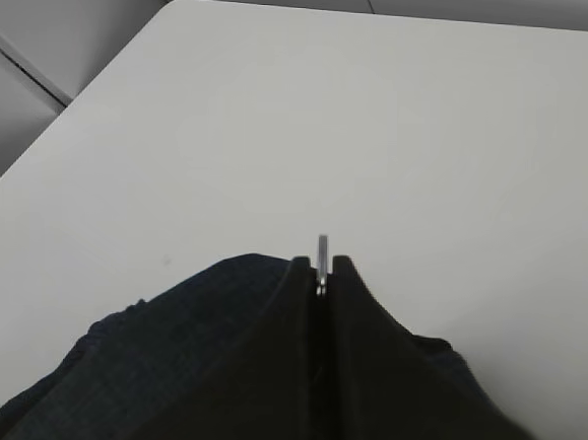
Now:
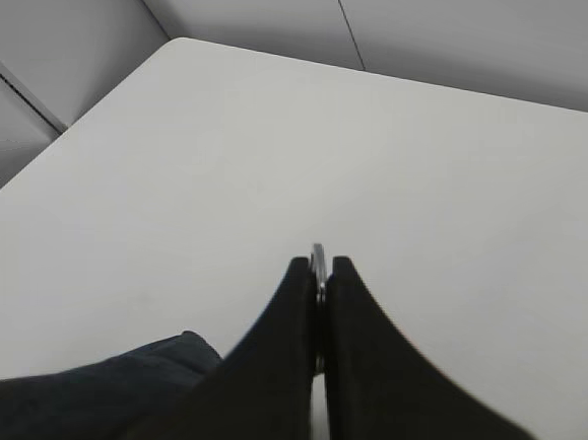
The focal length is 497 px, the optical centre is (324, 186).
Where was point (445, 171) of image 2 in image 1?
[467, 107]
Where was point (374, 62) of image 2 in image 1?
[383, 3]
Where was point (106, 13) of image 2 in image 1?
out of view
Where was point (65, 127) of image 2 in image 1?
[69, 99]
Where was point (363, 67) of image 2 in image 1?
[371, 10]
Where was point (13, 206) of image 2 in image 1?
[27, 182]
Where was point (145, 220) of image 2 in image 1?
[160, 184]
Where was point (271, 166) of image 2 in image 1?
[284, 120]
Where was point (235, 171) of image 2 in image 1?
[246, 128]
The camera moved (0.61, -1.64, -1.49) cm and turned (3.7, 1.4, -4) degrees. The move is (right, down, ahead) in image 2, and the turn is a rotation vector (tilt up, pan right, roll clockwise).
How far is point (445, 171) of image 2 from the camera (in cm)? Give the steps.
Same point in image 1: (467, 107)
Lens distortion: small
With the camera's turn undone = (467, 107) rotated by (-3.7, -1.4, 4) degrees = (457, 150)
Parallax in y = 150 - 171 = -21 px
Pixels from centre = 150 - 186 = -36 px
Depth = (focal length * move down - pixels from centre * move ahead) / parallax = (497 * (-1.64) - (-36) * (-1.49)) / (-21) = (-815.08 - 53.64) / (-21) = -868.72 / (-21) = 41.4 cm
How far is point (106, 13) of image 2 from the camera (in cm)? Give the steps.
Same point in image 1: out of view, so can't triangulate
Estimated depth ≈ 75.7 cm
